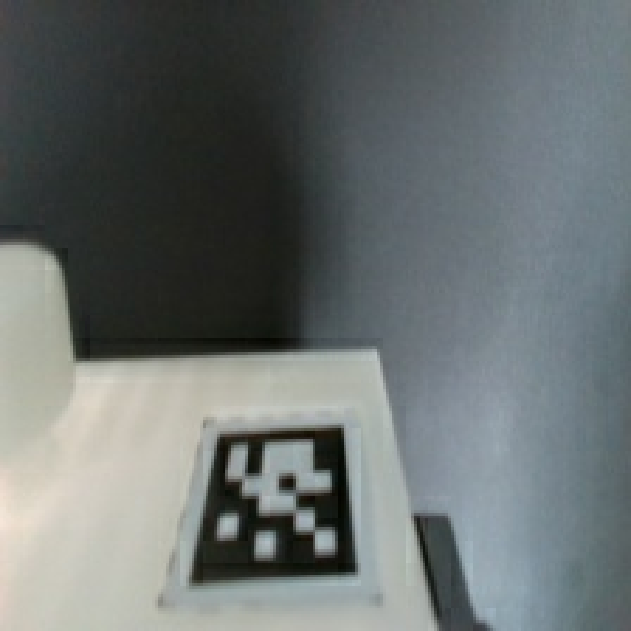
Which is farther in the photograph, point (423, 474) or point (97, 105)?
point (423, 474)

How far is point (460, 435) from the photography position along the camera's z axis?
0.370 feet

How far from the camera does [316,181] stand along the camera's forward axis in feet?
0.325

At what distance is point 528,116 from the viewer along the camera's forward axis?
9.8cm

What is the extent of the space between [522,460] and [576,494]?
0.054 feet

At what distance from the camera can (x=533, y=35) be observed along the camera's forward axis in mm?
95

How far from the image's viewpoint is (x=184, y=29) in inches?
3.62

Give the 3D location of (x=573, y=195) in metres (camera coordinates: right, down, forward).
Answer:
(0.058, -0.015, 0.102)

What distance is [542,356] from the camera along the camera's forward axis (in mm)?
110

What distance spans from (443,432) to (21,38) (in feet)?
0.349

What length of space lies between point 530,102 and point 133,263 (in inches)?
3.55

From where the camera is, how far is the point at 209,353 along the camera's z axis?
0.345ft

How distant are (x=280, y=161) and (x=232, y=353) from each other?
2.8cm

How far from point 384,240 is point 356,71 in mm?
22

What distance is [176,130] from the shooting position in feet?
0.313

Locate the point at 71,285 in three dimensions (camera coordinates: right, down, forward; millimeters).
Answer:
(-56, -3, 100)

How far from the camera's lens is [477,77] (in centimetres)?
9.6

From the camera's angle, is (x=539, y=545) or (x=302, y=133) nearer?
(x=302, y=133)

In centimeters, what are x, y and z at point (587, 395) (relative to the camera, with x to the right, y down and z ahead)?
(6.7, 1.2, 11.2)

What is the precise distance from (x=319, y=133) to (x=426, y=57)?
0.024 m

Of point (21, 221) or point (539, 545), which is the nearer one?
point (21, 221)
